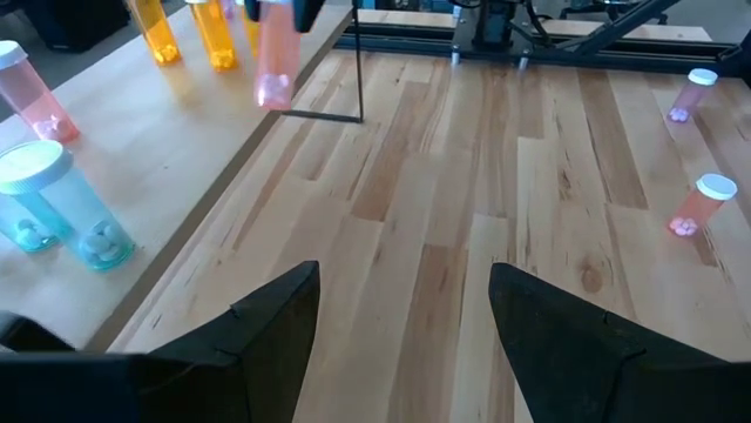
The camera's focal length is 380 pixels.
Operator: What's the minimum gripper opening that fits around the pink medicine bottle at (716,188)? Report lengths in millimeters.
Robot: 25
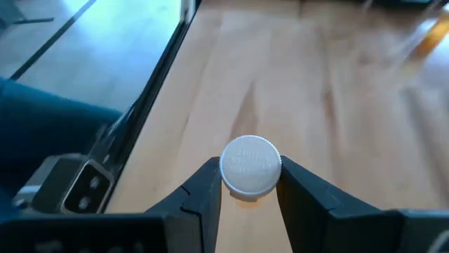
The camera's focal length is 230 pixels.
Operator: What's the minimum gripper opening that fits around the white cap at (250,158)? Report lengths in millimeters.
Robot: 26
